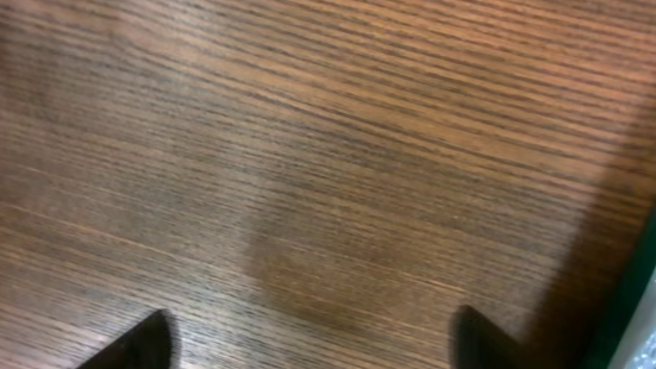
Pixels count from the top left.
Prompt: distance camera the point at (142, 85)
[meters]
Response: 0.123

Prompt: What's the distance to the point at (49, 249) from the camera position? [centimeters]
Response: 12.9

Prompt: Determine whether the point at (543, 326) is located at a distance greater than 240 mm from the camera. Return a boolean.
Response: False

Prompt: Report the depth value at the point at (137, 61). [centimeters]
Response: 12.3

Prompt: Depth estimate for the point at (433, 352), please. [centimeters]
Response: 11.7

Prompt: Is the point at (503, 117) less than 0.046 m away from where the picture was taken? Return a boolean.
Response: False

